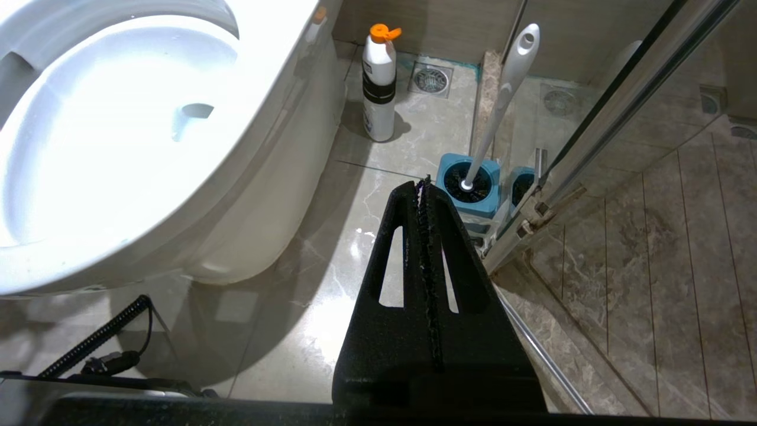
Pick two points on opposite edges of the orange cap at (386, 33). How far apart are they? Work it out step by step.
True size ≈ 5.0 cm
Opposite edges: (370, 33), (401, 33)
Size in the image = 401 − 370 = 31 px
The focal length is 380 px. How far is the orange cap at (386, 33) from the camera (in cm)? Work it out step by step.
Depth = focal length × true size ÷ size in the image = 380 × 5.0 ÷ 31 = 61.3 cm
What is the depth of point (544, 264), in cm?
65.5
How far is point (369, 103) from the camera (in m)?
0.700
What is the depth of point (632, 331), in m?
0.607
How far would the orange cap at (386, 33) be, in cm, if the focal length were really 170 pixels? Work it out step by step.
Depth = focal length × true size ÷ size in the image = 170 × 5.0 ÷ 31 = 27.4 cm
